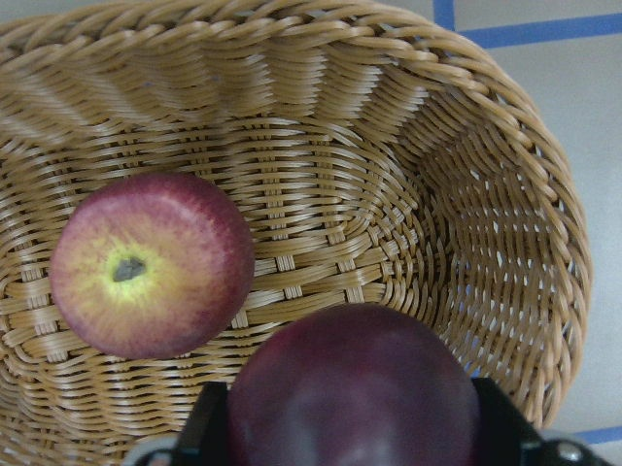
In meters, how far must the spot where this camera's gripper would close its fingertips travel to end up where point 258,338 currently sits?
0.088

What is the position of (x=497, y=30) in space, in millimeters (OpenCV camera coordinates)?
(92, -101, 228)

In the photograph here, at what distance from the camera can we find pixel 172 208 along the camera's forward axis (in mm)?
161

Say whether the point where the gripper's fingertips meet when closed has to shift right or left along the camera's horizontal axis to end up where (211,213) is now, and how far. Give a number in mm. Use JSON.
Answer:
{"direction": "left", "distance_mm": 50}

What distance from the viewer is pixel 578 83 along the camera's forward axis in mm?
234

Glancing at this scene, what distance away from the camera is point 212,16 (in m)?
0.156

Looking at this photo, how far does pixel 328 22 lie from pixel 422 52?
35mm

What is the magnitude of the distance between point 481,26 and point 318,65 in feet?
0.335

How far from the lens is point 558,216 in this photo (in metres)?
0.179

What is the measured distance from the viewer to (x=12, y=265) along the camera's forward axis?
0.744 feet

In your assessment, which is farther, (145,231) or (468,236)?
(468,236)

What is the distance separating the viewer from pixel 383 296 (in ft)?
0.791

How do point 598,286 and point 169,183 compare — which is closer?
point 169,183

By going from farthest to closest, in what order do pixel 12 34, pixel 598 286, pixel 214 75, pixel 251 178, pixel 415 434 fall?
pixel 598 286 → pixel 251 178 → pixel 214 75 → pixel 12 34 → pixel 415 434

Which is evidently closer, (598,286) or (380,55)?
(380,55)

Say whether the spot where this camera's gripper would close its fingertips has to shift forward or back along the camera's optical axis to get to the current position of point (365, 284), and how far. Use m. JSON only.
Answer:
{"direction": "forward", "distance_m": 0.079}

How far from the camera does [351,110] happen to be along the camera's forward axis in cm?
21.0

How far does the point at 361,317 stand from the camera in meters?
0.137

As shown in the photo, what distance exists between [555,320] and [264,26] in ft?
0.537

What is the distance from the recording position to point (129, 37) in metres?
0.154

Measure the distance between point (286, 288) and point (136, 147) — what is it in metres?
0.102

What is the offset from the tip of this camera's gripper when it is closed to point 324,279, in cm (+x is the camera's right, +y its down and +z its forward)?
(-0.7, -3.4, 7.6)

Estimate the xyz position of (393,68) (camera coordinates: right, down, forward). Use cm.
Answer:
(2.9, -6.2, 17.2)

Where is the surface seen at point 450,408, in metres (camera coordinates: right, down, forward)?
(0.036, 0.048, 0.122)

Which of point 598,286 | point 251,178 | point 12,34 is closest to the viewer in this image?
point 12,34

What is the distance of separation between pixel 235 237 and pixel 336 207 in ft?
0.229

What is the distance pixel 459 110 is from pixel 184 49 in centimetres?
10.8
